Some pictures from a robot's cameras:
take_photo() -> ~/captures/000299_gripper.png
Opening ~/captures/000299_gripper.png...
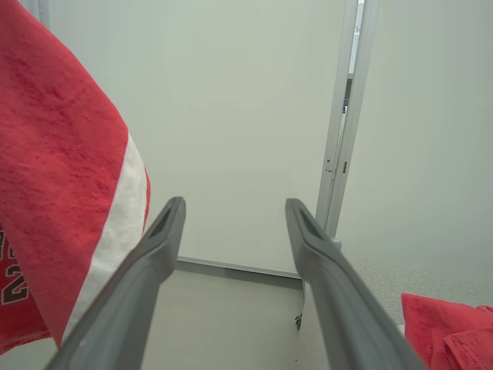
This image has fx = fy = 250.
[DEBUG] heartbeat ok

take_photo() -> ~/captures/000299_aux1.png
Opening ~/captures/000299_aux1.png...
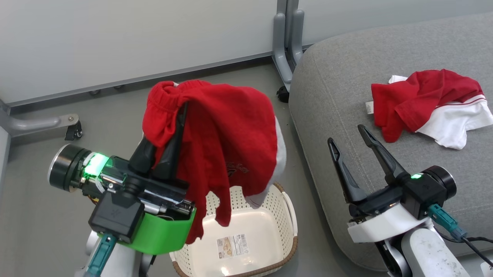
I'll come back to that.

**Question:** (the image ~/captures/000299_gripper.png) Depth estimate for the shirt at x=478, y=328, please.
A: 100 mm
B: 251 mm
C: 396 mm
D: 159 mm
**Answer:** B

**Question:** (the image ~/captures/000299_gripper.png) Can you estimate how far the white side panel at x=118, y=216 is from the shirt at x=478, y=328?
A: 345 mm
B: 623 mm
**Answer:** A

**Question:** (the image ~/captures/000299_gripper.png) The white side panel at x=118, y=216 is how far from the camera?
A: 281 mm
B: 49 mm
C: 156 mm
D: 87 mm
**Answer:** C

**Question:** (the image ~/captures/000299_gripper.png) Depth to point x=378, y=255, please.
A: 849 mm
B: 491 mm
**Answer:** A

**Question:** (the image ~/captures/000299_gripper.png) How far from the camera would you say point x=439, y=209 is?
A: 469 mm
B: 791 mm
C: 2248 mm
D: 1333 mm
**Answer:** B

